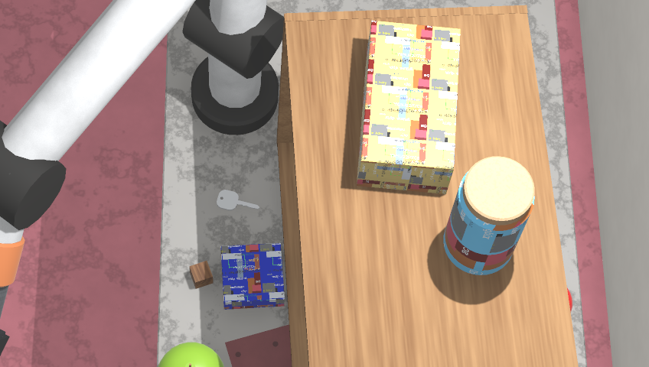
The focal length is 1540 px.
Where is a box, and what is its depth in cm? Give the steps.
Location: (409, 108)
Endpoints: (404, 190), (416, 24)
Size in the image = √((416 − 404)² + (190 − 24)²) = 166 px
True size ≈ 18.0 cm
Depth = focal length × true size ÷ size in the image = 1540 × 18.0 ÷ 166 = 167.0 cm
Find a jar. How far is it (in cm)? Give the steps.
Location: (489, 215)
Endpoints: (454, 204), (524, 227)
Size in the image = √((524 − 454)² + (227 − 204)²) = 74 px
True size ≈ 7.2 cm
Depth = focal length × true size ÷ size in the image = 1540 × 7.2 ÷ 74 = 149.8 cm
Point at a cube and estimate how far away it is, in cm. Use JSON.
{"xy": [201, 274], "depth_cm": 192.5}
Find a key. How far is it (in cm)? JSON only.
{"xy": [232, 201], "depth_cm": 199.0}
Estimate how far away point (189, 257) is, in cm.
195.9
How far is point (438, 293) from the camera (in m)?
1.609
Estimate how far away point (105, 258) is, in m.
2.608
